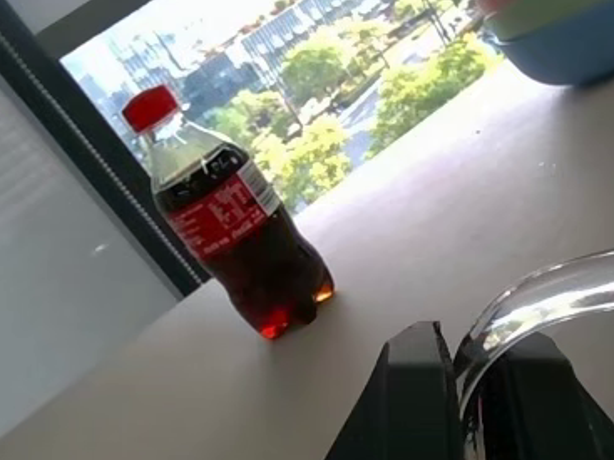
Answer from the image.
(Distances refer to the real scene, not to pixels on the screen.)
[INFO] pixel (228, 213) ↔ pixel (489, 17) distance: 232 millimeters
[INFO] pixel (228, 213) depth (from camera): 382 millimeters
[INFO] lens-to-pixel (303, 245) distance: 401 millimeters
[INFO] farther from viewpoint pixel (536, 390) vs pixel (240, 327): pixel (240, 327)
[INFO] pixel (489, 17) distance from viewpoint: 458 millimeters
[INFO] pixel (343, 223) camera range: 520 millimeters
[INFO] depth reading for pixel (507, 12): 436 millimeters
